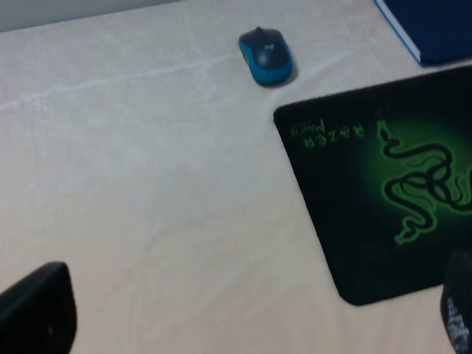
If the arm must stay on the far side of the mouse from the notebook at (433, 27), which side of the mouse should it be on, right or left?
Answer: left
After a horizontal mirror of the image, is the mouse found to the right or left of the notebook?
Answer: right
